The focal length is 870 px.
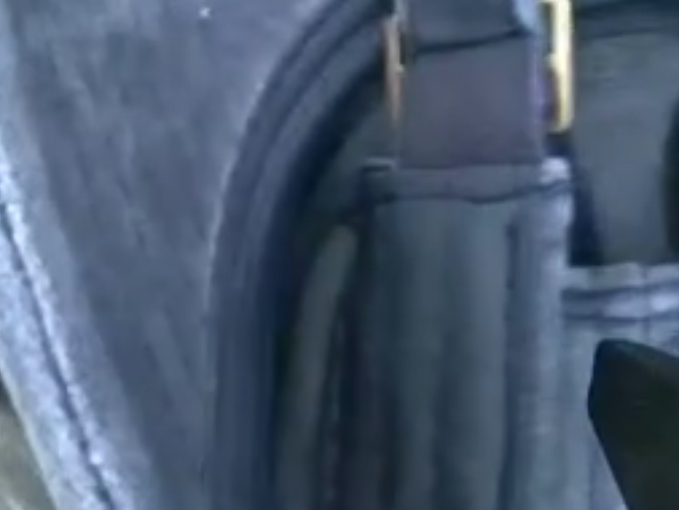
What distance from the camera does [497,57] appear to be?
8.8 cm

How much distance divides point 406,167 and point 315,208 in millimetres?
15

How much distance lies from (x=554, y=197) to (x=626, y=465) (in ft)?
0.119

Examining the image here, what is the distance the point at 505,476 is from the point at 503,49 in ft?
0.142

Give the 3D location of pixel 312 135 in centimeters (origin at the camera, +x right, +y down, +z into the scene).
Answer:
(-0.3, -1.4, 10.3)

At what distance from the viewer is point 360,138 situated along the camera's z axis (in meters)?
0.104

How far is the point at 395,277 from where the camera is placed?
3.66 inches

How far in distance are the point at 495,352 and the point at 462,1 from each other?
0.035m

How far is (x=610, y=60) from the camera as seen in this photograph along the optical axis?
10.9cm

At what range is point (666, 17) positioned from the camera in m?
0.106

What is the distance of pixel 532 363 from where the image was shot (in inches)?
3.62

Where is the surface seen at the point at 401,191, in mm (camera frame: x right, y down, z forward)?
(6, -7, 92)

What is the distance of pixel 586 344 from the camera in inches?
4.57

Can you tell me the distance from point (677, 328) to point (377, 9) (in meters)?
0.056

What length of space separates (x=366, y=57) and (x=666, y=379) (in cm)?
4.8

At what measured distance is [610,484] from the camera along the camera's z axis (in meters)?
0.126

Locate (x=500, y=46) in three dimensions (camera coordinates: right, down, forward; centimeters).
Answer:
(1.5, -2.0, 8.7)

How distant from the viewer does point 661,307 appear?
0.116 metres
